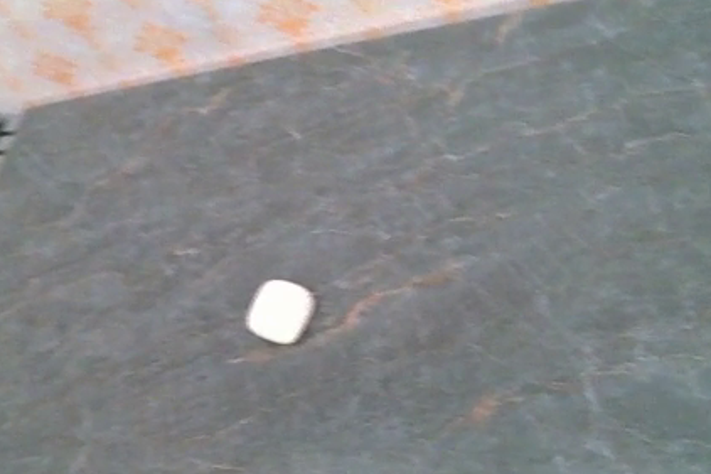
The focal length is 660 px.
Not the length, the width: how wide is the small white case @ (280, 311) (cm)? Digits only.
4.8

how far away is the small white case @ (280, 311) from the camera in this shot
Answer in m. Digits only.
0.477

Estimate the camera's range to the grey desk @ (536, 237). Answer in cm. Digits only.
44.1

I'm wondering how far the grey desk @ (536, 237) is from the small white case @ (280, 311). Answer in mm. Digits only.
183

